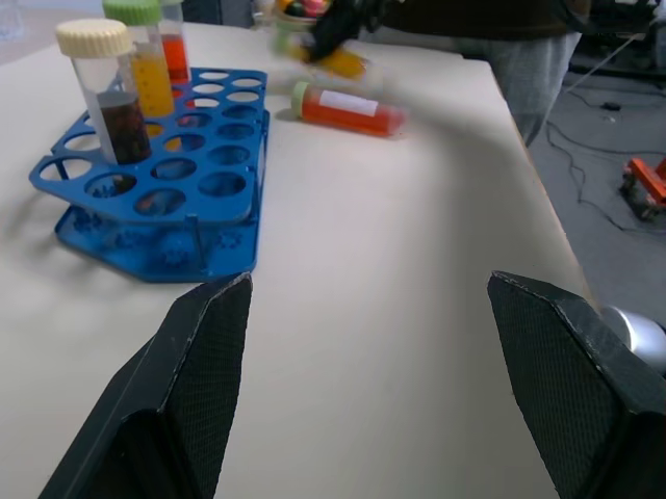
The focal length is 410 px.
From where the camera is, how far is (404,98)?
0.50 meters

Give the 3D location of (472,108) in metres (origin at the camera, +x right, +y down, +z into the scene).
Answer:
(0.169, -0.170, 0.498)

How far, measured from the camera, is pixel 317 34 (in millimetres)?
443

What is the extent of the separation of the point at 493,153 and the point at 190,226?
312 millimetres

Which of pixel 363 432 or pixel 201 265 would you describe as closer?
pixel 363 432

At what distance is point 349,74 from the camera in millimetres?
484

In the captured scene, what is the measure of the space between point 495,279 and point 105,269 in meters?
0.23

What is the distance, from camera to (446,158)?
393 millimetres

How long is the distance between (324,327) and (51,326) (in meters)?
0.14

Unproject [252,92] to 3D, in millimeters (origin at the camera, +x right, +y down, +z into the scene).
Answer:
(-72, -141, 368)

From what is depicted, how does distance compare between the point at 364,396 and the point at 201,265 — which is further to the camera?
the point at 201,265

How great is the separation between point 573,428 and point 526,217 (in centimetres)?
28.6

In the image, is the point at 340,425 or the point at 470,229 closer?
the point at 340,425

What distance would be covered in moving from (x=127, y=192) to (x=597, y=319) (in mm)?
236

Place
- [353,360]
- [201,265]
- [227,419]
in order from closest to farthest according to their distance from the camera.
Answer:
1. [227,419]
2. [353,360]
3. [201,265]

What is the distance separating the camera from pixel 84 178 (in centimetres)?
24.4

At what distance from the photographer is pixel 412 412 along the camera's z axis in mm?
191

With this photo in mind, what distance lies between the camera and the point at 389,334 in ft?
0.74

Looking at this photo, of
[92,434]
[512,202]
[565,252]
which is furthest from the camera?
[512,202]

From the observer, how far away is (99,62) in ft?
0.71

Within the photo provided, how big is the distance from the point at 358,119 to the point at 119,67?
23.9cm

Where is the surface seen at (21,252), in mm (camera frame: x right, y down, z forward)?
(-197, 2, 257)

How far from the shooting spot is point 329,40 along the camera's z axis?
17.49 inches
